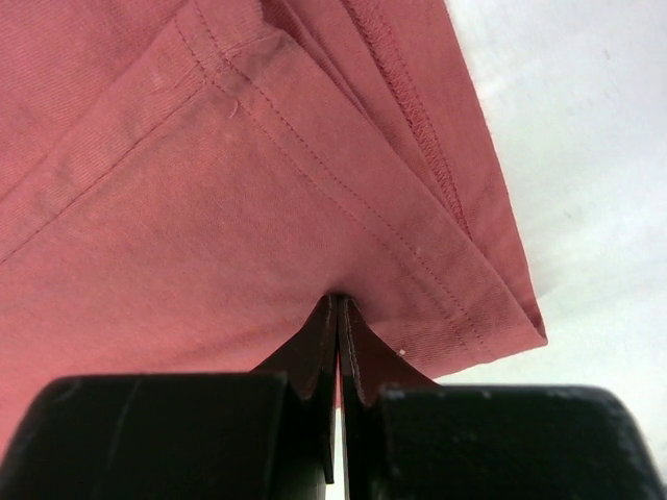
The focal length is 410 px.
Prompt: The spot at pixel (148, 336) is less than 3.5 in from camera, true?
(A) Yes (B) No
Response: B

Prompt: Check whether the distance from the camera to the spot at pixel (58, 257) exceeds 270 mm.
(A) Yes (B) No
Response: B

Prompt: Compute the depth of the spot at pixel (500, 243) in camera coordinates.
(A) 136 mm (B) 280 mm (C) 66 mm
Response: A

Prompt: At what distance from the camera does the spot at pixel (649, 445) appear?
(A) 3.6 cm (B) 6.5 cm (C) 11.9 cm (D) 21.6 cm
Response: D

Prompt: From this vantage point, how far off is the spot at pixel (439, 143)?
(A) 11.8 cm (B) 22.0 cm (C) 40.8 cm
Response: A

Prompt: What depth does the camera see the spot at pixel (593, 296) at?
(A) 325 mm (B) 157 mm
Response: B

